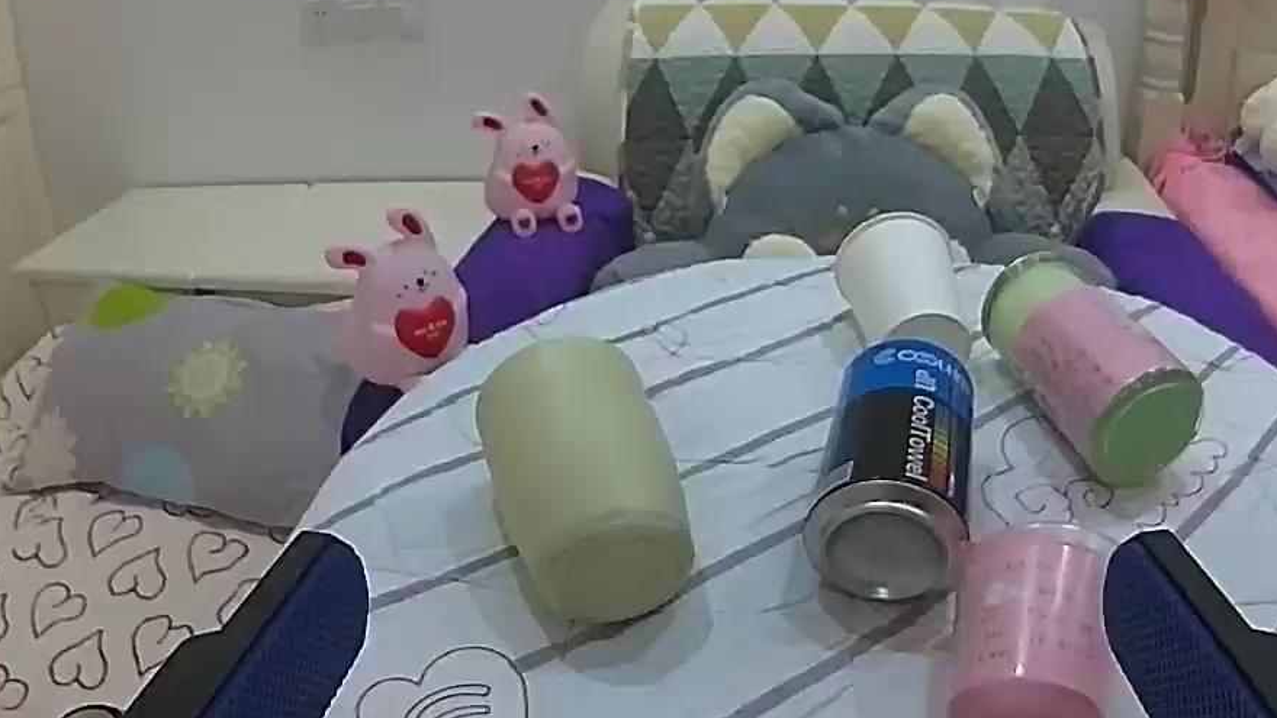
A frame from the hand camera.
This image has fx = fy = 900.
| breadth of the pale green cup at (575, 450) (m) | 0.073 |
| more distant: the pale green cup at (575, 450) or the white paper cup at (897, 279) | white paper cup |
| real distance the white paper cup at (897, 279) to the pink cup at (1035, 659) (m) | 0.267 |
